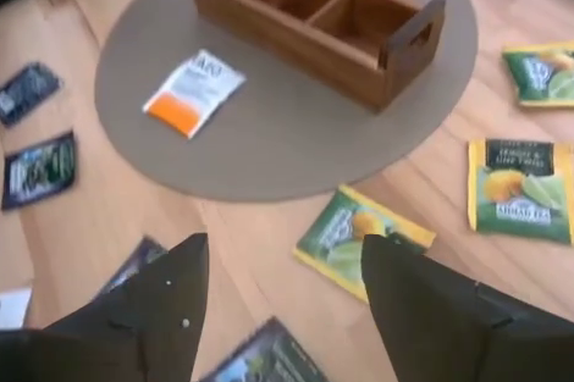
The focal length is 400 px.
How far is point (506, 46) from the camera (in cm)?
33.0
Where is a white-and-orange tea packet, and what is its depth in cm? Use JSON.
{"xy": [203, 81], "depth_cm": 38.1}
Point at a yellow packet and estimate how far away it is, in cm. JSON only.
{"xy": [520, 173], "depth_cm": 27.7}
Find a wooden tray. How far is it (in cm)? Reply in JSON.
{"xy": [338, 27], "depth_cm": 35.6}
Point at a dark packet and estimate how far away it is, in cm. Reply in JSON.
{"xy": [40, 170], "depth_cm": 37.2}
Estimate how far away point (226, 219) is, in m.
0.31
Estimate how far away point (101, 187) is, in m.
0.35
